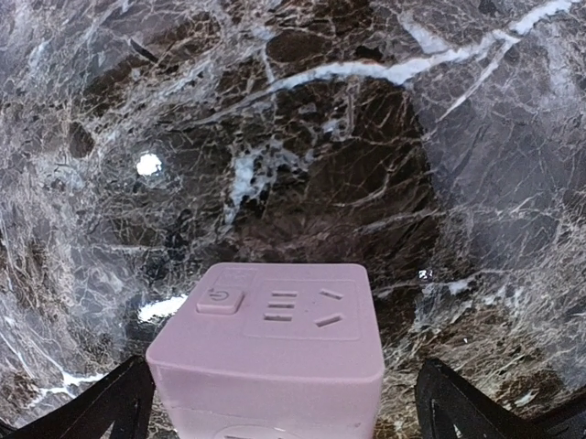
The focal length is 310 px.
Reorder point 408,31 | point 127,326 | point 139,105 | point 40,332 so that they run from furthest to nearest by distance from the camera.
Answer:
point 40,332 → point 127,326 → point 139,105 → point 408,31

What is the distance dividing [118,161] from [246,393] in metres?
0.101

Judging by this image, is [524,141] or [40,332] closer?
[524,141]

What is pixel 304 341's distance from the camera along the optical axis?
73mm

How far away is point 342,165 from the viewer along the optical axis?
104mm

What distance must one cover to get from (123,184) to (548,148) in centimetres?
17.1

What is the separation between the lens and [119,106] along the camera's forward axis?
0.108 metres

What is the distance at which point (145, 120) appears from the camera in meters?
0.108

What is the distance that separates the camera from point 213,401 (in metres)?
0.068

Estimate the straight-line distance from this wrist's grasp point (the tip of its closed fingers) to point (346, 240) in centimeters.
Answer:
5.3

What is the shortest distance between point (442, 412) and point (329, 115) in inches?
4.10

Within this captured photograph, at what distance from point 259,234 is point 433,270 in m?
0.068

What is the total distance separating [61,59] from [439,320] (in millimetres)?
202

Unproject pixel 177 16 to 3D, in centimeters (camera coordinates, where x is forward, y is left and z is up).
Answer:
(9.4, 4.0, 7.5)

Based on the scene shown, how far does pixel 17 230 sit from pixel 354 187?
0.602 ft

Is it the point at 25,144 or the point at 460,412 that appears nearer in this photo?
the point at 460,412

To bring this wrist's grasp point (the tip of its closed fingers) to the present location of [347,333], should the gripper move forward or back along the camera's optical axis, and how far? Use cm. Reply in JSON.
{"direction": "back", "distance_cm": 1.9}

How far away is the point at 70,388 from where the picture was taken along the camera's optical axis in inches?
7.04

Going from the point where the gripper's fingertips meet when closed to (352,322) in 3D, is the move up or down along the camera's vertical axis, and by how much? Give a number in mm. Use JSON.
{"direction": "up", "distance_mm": 25}

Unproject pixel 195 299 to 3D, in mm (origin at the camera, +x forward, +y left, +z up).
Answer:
(93, 28, -24)

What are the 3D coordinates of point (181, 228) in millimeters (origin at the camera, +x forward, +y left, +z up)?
(120, 41, -3)

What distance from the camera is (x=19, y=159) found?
0.402ft

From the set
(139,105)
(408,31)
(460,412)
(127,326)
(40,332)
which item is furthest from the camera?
(40,332)

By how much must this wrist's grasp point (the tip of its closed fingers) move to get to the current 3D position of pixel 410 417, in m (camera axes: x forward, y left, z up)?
(0.044, -0.068, -0.055)

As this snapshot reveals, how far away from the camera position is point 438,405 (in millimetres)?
77

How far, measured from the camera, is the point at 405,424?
0.140 m

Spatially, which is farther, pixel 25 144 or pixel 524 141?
pixel 25 144
